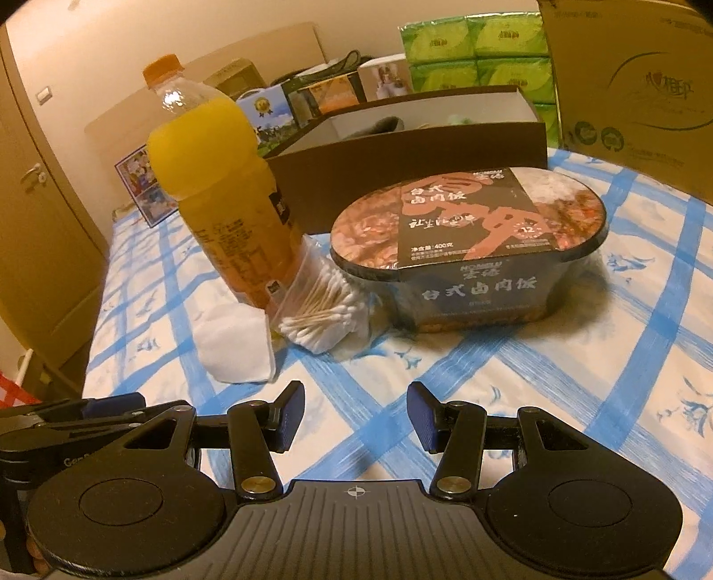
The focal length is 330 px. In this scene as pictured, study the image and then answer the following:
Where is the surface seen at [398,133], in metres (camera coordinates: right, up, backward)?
(0.043, 0.171, -0.294)

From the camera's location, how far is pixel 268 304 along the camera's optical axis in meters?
0.29

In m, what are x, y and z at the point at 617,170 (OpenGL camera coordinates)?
(0.378, 0.197, -0.337)

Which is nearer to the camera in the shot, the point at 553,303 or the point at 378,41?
the point at 553,303

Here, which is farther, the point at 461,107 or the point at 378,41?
the point at 378,41

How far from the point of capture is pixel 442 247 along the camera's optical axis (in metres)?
0.19

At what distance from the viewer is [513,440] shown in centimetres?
8.1

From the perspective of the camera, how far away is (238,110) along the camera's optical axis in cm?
21.5

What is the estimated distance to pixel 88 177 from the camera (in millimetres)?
1174

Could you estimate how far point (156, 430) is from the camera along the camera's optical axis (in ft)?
0.25

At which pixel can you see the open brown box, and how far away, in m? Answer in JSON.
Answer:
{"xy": [401, 161], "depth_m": 0.314}

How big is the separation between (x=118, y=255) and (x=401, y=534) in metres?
0.97

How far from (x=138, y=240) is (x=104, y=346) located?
472mm

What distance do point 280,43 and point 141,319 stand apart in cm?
171.9

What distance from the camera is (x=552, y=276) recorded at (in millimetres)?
188

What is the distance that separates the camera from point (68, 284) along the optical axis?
1.33m

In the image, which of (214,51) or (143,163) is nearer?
(143,163)

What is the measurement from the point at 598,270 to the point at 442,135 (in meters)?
0.19
